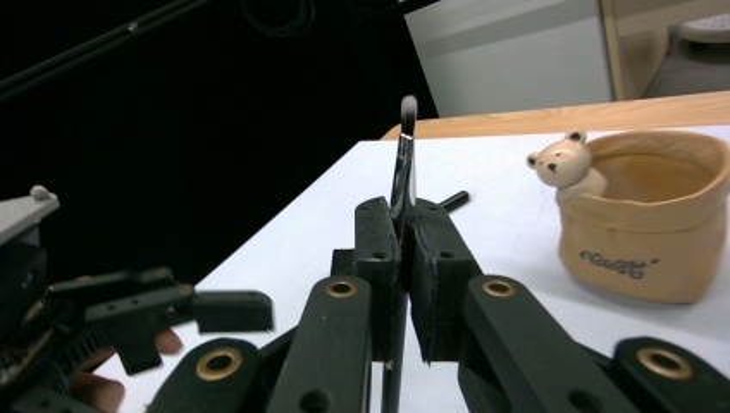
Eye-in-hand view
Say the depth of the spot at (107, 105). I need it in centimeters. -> 105.8
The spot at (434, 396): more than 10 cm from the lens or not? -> yes
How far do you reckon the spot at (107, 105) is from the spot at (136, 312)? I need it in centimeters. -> 112.7
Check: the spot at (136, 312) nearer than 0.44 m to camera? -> yes
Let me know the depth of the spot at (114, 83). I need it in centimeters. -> 106.4
